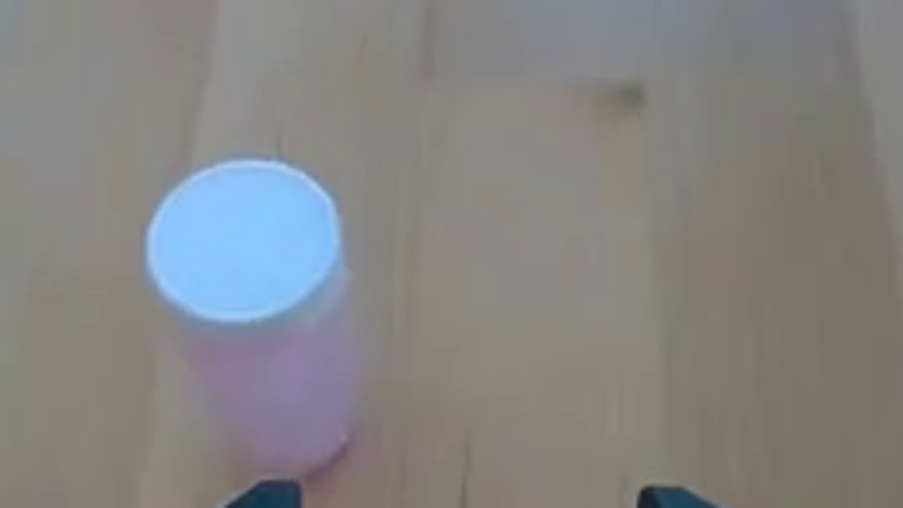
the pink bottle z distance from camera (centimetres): 16
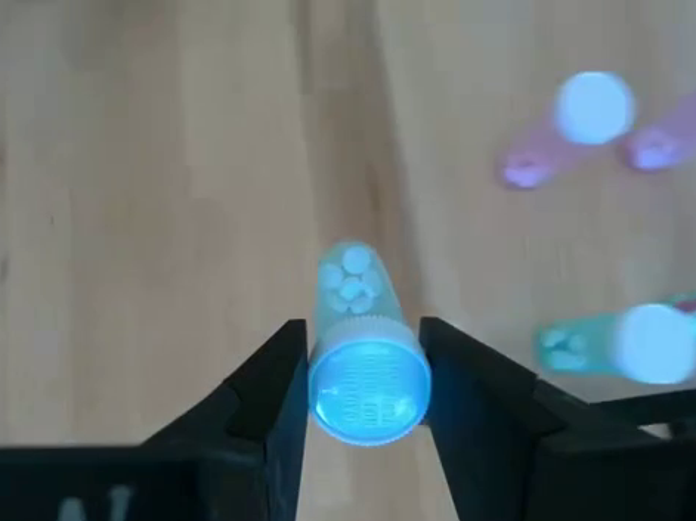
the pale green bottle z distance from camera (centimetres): 9
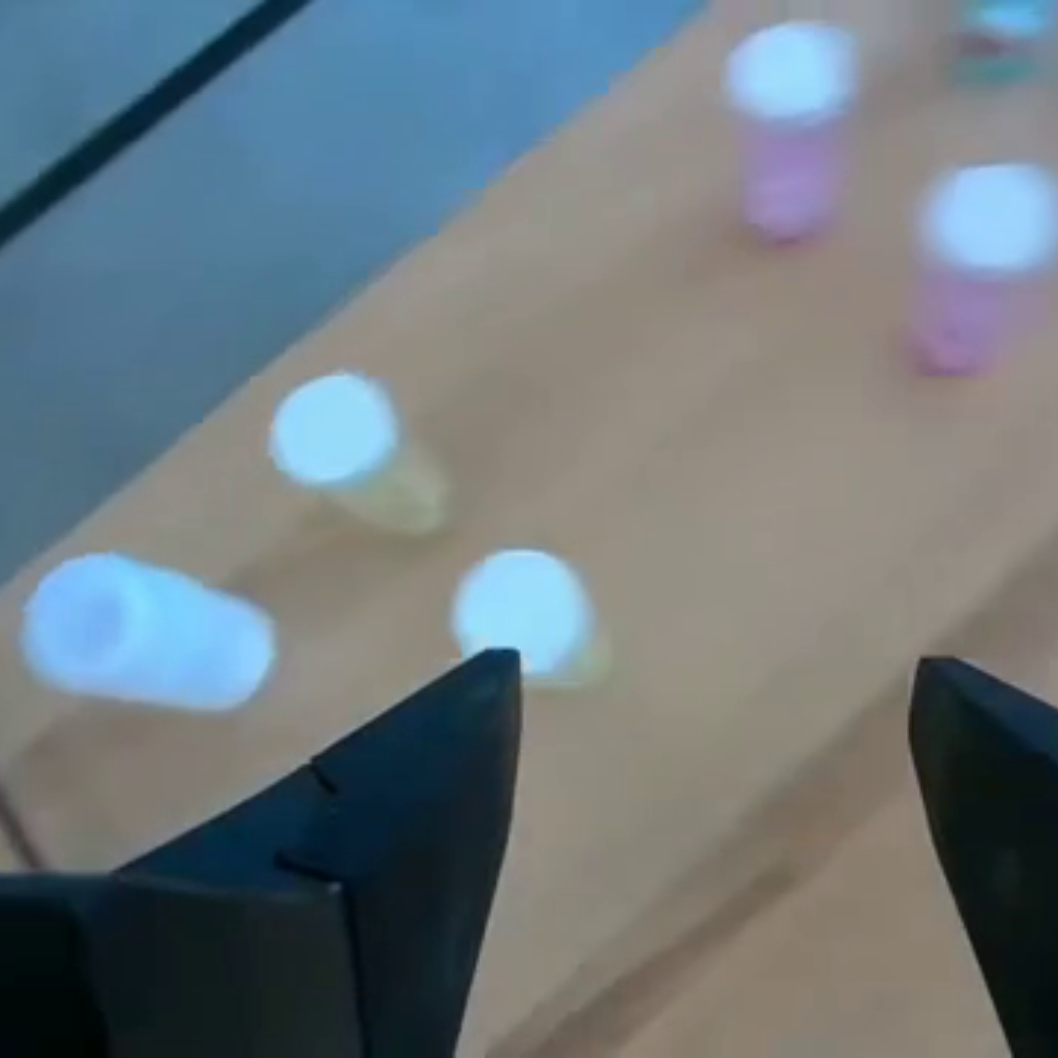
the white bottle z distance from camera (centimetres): 22
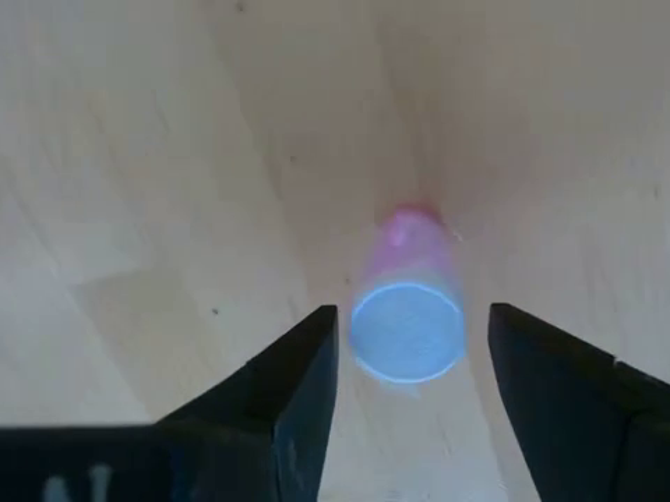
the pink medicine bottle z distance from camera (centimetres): 10
